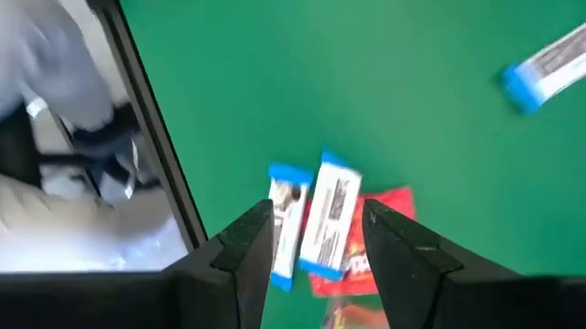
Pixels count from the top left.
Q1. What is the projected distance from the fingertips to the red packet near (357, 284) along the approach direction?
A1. 0.079 m

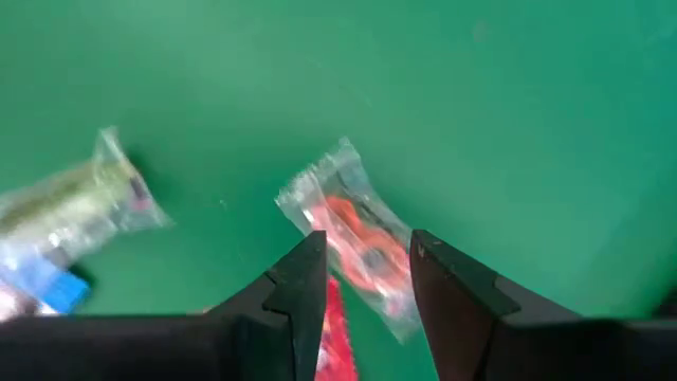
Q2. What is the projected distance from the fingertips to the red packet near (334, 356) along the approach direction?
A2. 0.009 m

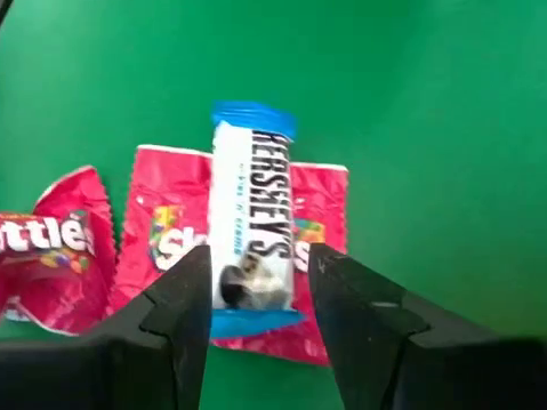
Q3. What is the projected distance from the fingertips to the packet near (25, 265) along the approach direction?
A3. 0.011 m

